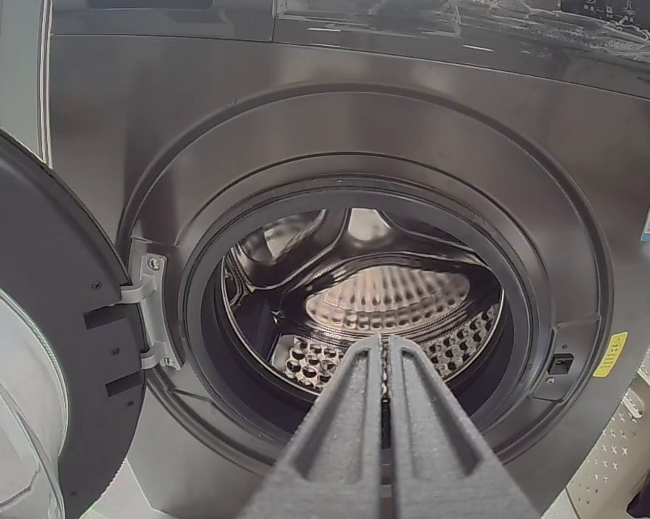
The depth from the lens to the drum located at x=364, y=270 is 0.63 meters.
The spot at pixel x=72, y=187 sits 0.30 meters from the camera.
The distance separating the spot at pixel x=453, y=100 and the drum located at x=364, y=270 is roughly 0.43 meters.
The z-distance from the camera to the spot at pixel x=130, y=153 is 0.27 meters.
